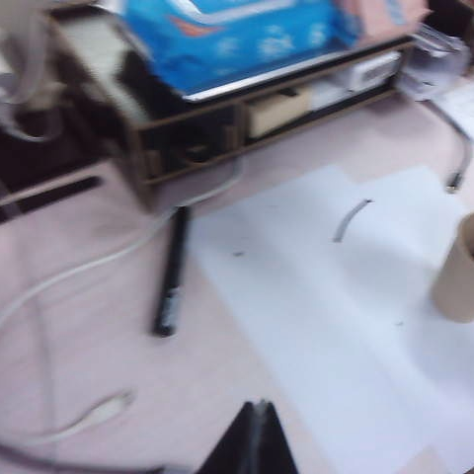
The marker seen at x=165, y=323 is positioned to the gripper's left.
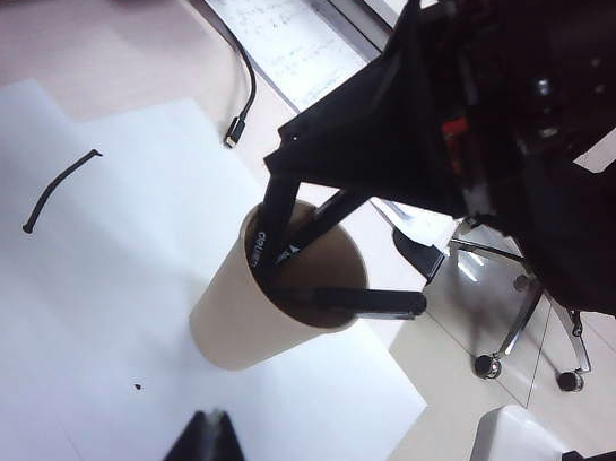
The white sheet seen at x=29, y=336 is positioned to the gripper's left.
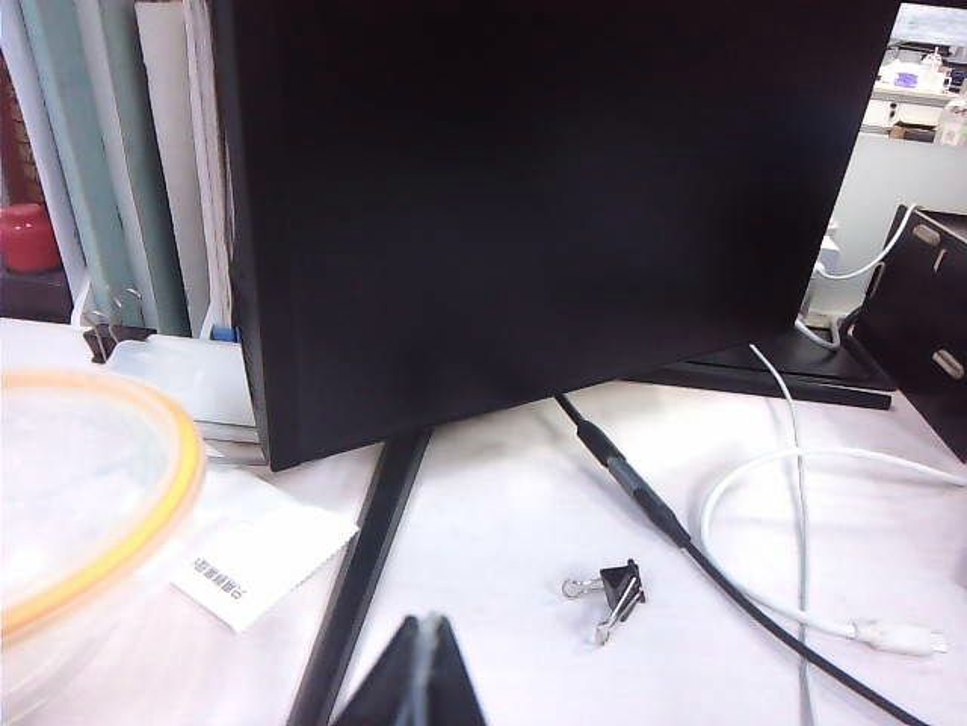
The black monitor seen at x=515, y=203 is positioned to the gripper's right.
